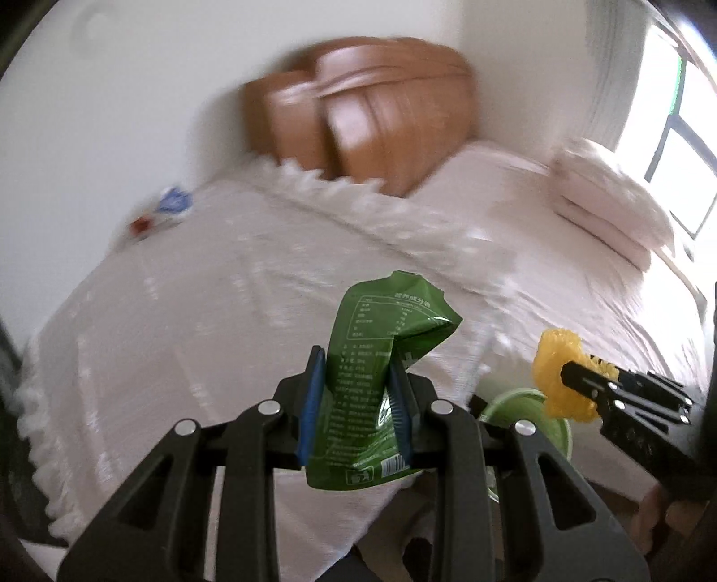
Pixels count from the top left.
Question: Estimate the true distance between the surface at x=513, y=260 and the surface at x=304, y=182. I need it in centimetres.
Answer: About 36cm.

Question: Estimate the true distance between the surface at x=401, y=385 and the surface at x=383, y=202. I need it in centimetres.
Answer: About 37cm.

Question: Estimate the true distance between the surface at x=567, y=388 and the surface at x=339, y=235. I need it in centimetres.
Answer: About 32cm.

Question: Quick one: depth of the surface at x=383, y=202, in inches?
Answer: About 16in.

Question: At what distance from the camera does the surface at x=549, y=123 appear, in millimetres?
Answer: About 1080mm.

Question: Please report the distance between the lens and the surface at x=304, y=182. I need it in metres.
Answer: About 0.46m.

